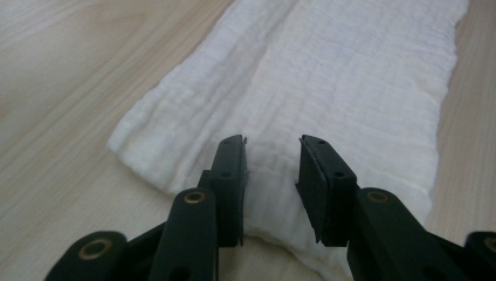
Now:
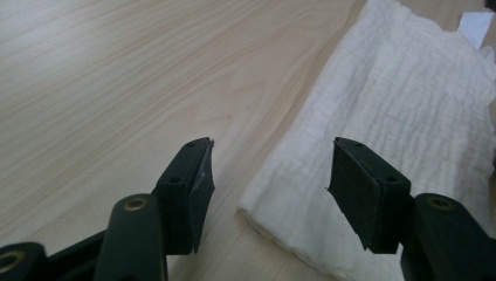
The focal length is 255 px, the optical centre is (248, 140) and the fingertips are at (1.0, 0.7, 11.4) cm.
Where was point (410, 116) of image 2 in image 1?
[351, 38]
